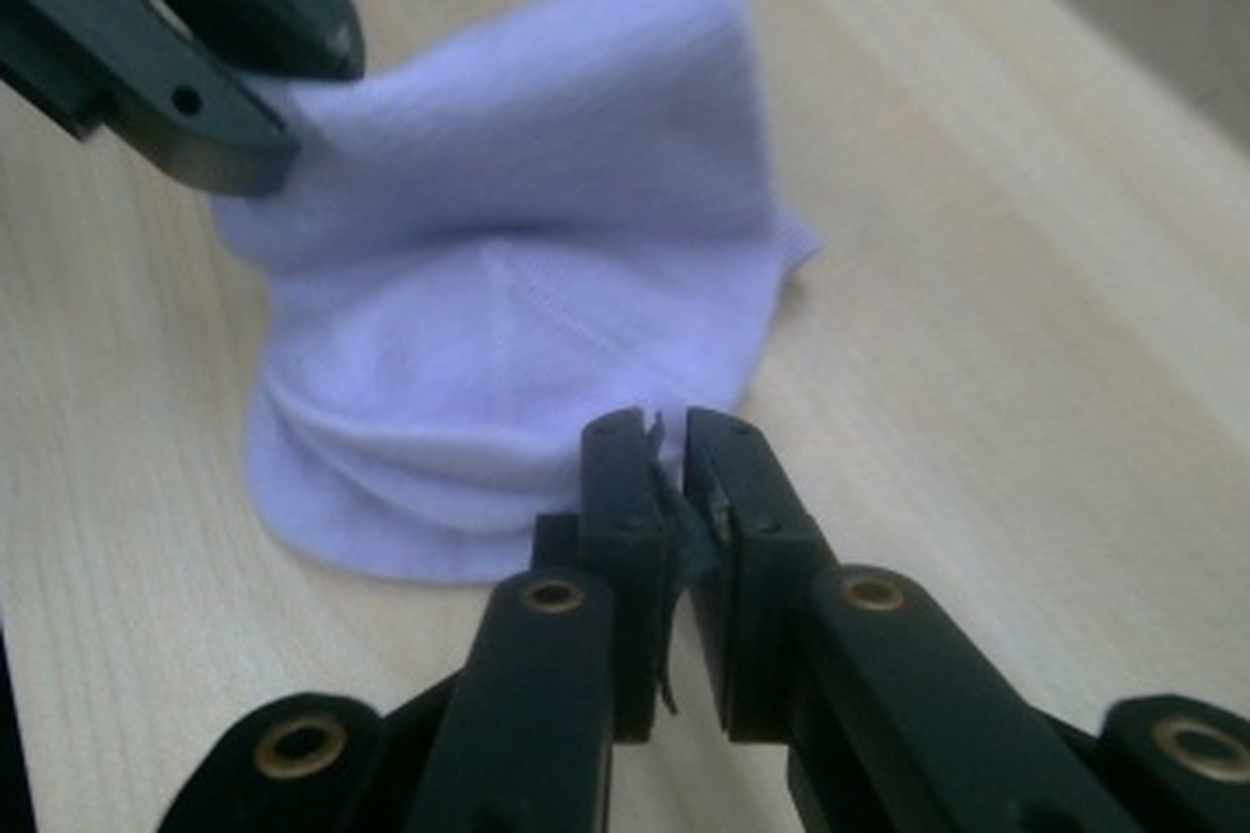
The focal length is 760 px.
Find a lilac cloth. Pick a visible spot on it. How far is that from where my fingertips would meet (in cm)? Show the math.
Where the fingertips would meet: pixel (654, 464), depth: about 11.2 cm
Lilac cloth: pixel (526, 243), depth: about 11.7 cm
Ahead = object depth - fingertip depth = 11.7 - 11.2 = 0.5 cm
Right of the fingertips: about -1.9 cm
Down from the fingertips: about -3.4 cm
Straight-line distance = sqrt(ahead^2 + right^2 + down^2) = sqrt(0.5^2 + (-1.9)^2 + (-3.4)^2) = 3.9 cm
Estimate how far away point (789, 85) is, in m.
0.154
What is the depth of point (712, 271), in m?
0.109
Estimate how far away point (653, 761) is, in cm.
11.1
